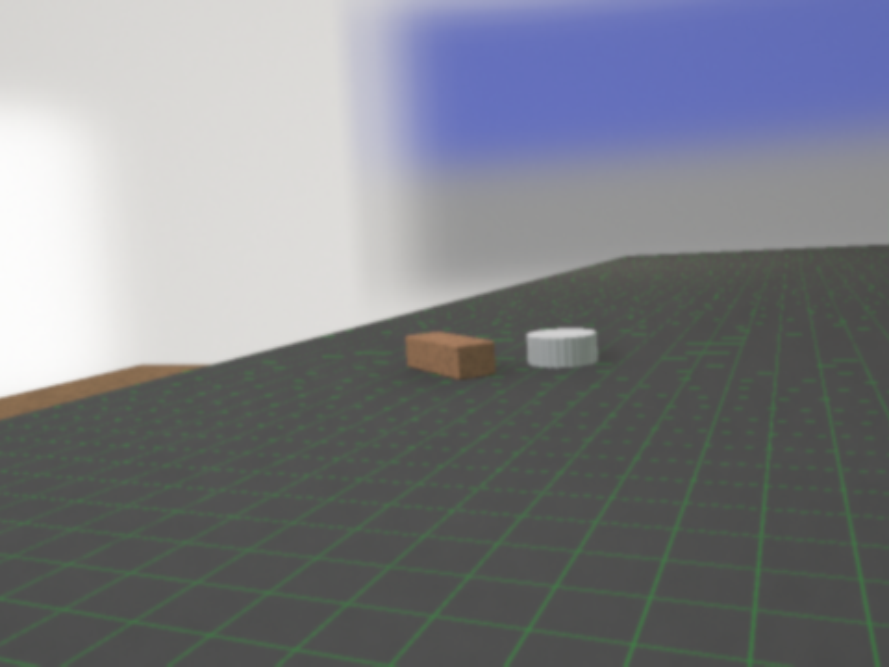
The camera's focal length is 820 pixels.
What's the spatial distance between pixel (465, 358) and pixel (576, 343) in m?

about 0.057 metres

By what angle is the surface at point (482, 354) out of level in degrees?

about 89°

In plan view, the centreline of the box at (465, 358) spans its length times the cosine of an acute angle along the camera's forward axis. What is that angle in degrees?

about 28°

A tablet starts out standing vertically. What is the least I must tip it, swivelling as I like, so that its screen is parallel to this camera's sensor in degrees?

about 7°

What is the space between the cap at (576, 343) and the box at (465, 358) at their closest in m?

about 0.027 metres

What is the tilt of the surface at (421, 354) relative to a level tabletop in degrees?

about 90°

